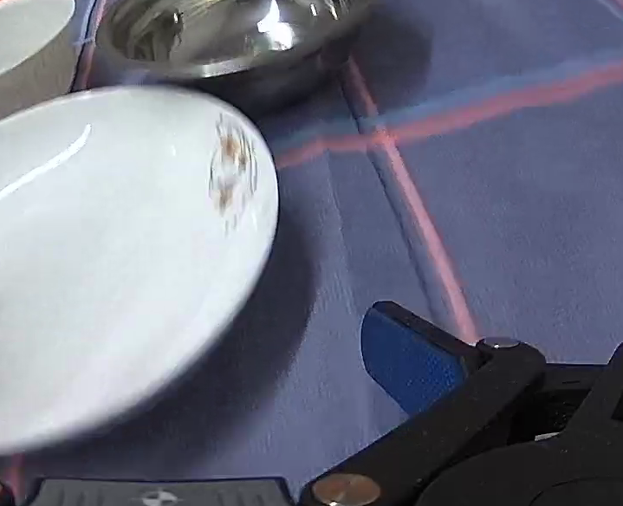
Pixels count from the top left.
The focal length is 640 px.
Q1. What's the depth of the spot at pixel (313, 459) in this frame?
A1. about 17.6 cm

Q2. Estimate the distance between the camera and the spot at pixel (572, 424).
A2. about 7.6 cm

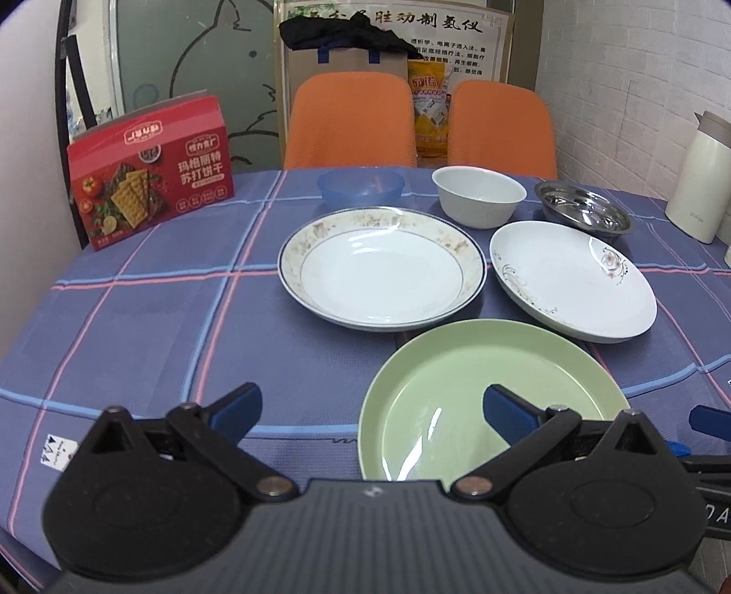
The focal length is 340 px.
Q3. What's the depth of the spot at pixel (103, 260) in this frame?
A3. about 32.8 cm

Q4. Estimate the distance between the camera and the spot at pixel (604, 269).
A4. about 31.2 cm

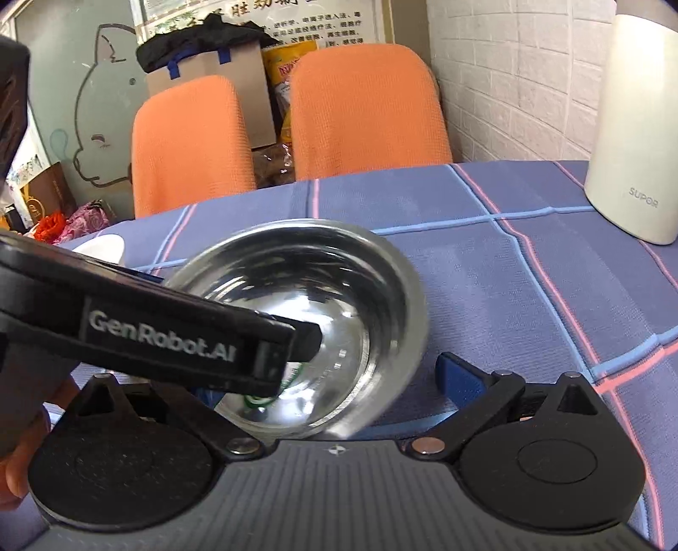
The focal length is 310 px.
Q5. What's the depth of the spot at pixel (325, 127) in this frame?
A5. about 68.3 cm

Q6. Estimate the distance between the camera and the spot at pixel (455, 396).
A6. about 11.0 cm

